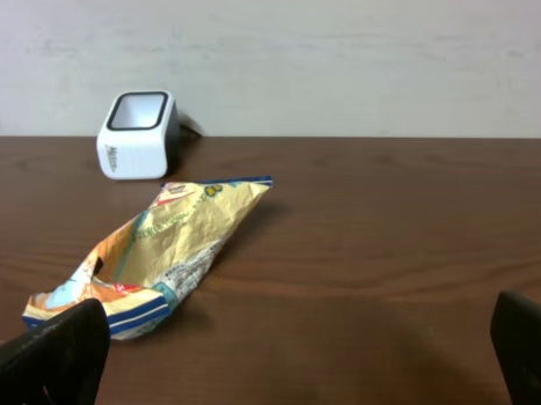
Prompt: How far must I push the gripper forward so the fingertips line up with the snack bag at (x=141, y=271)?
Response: Looks like 18.4 centimetres.

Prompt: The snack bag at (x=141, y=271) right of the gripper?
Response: no

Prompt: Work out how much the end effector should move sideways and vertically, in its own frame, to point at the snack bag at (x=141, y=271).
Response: Move 12.8 centimetres left and 11.5 centimetres down.

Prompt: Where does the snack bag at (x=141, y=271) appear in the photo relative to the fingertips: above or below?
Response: The snack bag at (x=141, y=271) appears above the fingertips in the photo.

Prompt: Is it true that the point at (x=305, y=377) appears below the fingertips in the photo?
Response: Yes.

